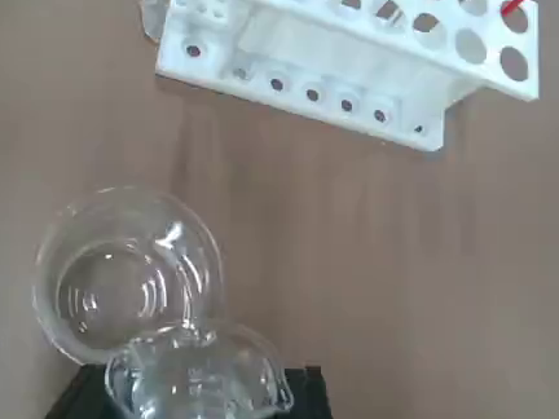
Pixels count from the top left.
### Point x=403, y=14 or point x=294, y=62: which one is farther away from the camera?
point x=294, y=62

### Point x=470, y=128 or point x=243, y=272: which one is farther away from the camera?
point x=470, y=128

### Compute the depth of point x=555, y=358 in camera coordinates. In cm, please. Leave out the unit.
39.3

